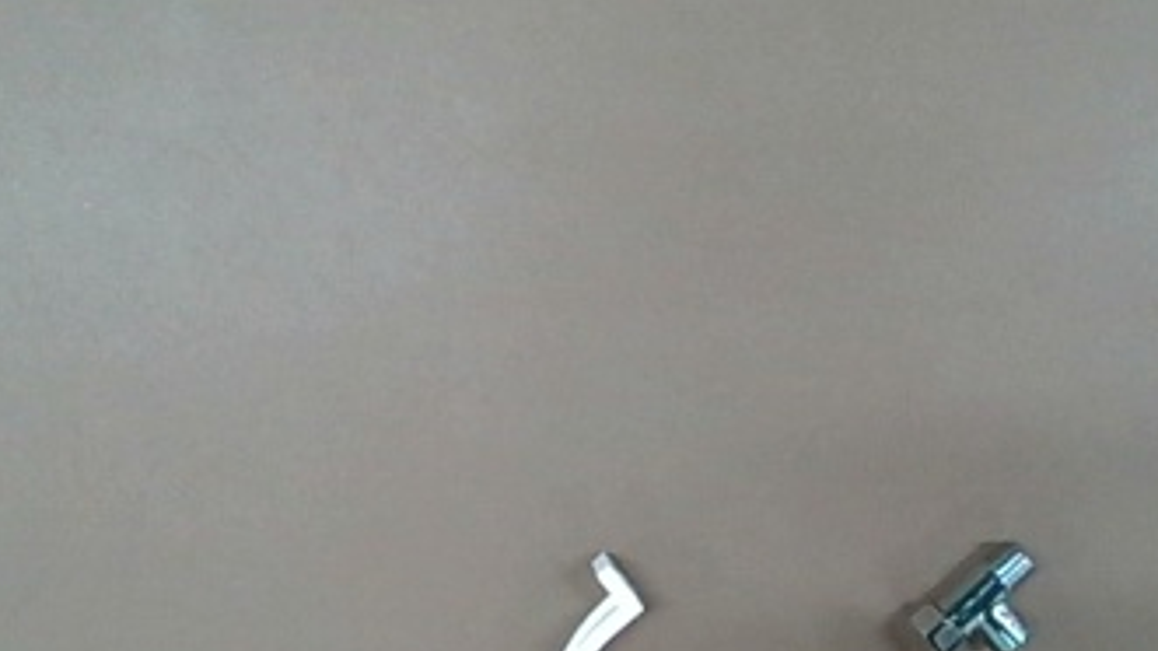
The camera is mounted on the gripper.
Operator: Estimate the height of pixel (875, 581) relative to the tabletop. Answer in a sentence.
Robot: Relative to the tabletop, the height of pixel (875, 581) is 0.0 cm.
